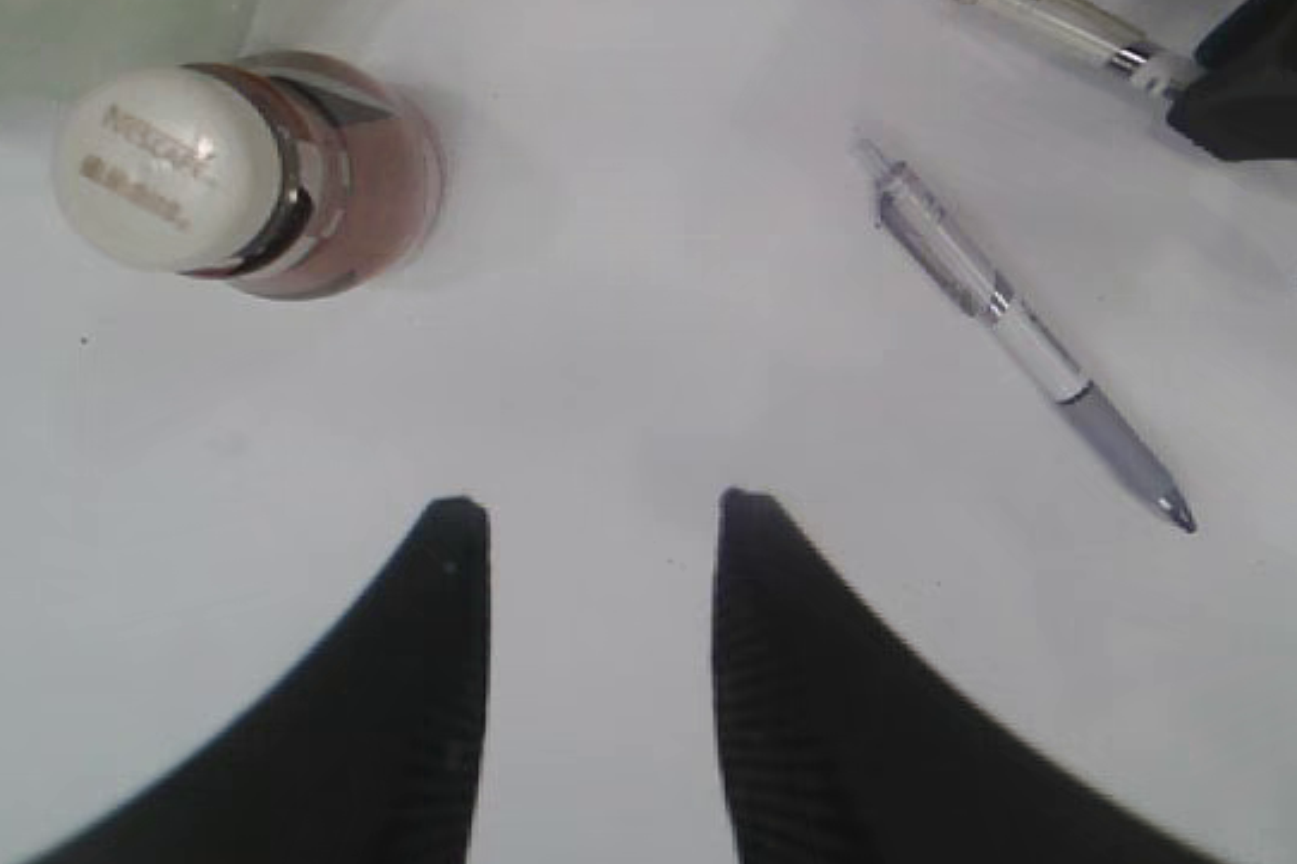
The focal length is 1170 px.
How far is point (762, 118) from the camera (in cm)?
34.2
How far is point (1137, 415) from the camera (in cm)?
34.9
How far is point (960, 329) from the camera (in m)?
0.347
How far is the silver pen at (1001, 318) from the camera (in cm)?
34.4
